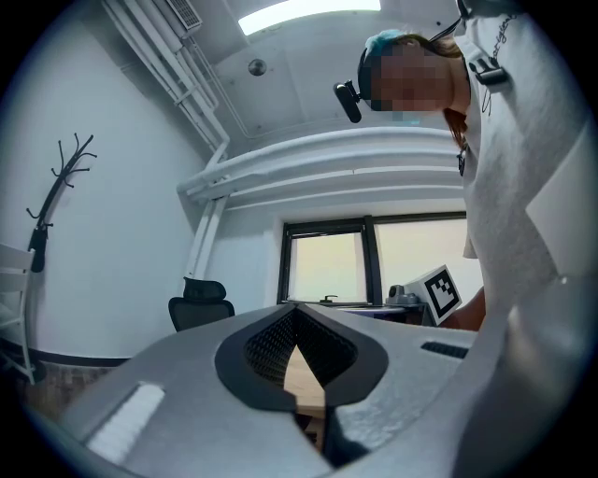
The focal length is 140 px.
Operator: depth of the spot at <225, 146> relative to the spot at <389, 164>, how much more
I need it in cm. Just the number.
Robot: 53.6
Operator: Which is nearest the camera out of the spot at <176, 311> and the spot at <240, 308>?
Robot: spot at <176, 311>
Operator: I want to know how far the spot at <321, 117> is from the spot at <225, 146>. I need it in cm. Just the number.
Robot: 141.1
